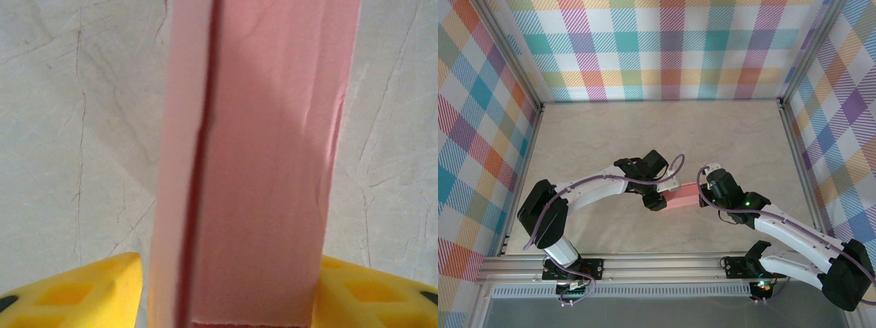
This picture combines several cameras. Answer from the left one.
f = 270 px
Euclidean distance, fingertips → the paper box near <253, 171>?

4.5cm in a straight line.

